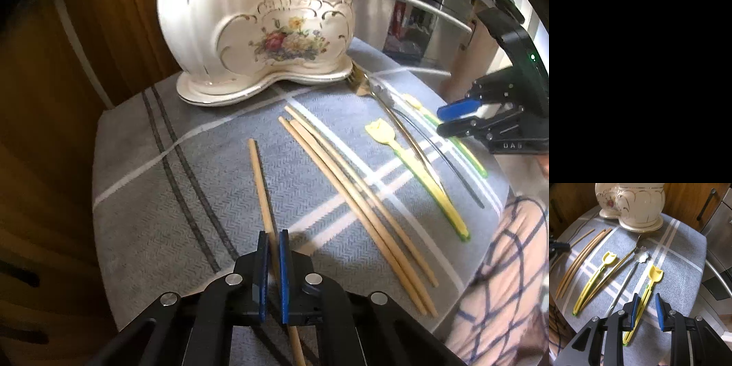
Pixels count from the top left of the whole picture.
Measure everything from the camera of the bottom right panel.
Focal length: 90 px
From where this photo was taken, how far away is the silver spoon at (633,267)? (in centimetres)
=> Somewhere near 14.6 centimetres.
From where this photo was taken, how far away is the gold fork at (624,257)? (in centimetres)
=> Somewhere near 14.8 centimetres.
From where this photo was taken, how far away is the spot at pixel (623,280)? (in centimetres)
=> Somewhere near 14.0 centimetres.
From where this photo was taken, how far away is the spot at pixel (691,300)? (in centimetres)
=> Somewhere near 12.9 centimetres.
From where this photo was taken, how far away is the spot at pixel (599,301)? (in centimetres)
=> Somewhere near 12.7 centimetres.
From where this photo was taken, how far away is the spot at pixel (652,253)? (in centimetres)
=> Somewhere near 16.0 centimetres.
